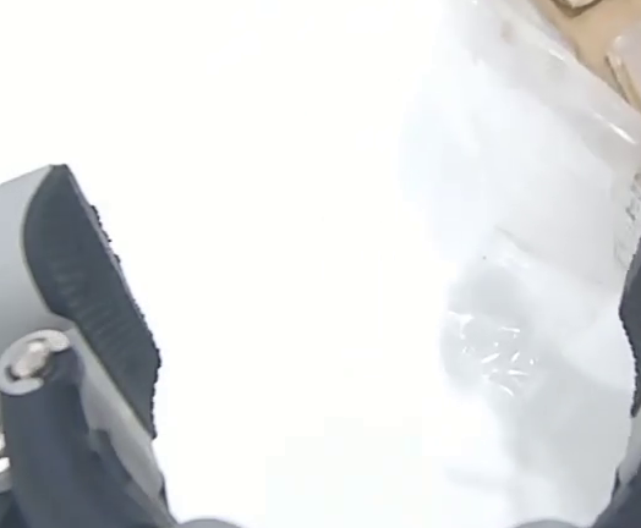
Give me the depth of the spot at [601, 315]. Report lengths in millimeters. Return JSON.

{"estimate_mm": 241}

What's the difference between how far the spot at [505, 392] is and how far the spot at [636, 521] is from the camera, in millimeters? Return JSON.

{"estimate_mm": 185}

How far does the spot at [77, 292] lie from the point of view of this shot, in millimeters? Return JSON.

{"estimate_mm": 101}

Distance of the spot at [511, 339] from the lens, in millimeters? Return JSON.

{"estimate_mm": 256}

